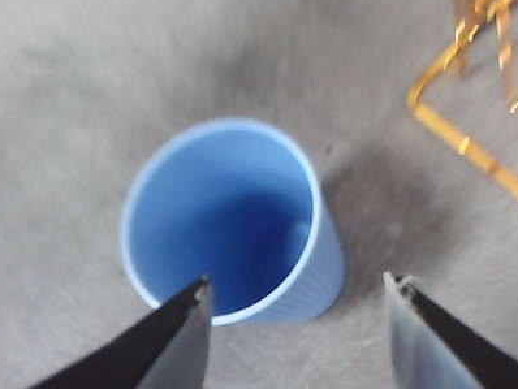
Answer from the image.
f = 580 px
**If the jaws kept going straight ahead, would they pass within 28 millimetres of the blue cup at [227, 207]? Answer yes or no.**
No

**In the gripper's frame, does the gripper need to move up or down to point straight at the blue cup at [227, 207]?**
Down

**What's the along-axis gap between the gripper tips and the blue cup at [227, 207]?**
155 millimetres

